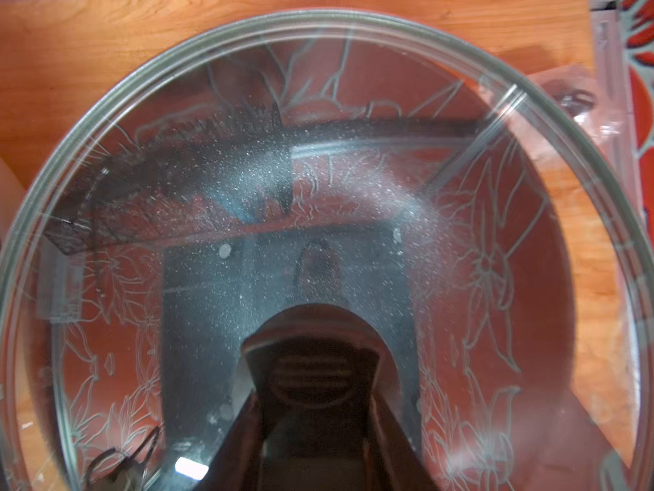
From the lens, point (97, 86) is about 237 mm away.
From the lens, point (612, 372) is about 254 mm away.
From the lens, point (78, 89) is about 236 mm away.
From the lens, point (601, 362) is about 255 mm away.
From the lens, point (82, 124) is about 131 mm away.
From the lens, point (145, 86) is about 129 mm away.
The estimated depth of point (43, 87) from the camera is 234 mm.
